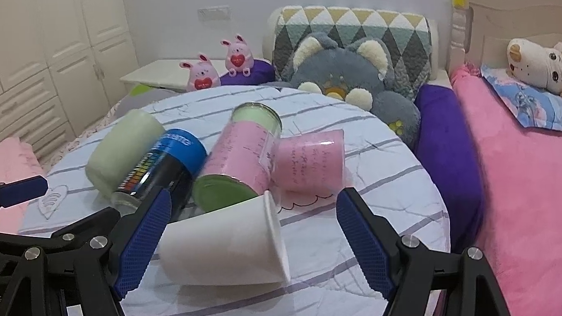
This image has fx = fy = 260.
Width-wise, the pink cup at (309, 166) comes in at 6.7 cm.
Between the white paper cup at (224, 243) and the round striped table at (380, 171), the nearer to the camera turns out to be the white paper cup.
